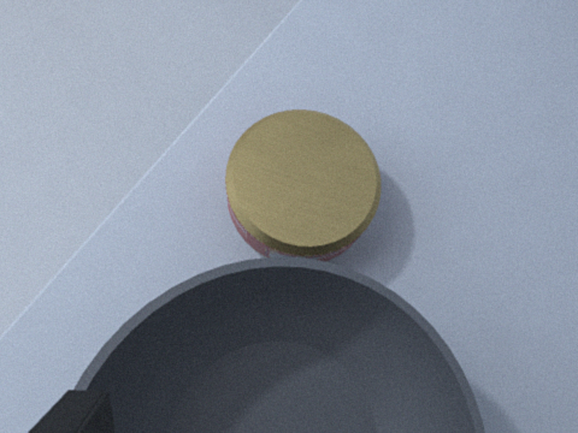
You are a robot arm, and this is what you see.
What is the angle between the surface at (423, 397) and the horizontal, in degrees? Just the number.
60
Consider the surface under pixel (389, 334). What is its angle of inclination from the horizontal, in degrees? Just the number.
65
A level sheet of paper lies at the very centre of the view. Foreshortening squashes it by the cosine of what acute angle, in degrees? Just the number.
18
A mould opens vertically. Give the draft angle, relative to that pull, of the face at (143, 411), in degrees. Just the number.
44
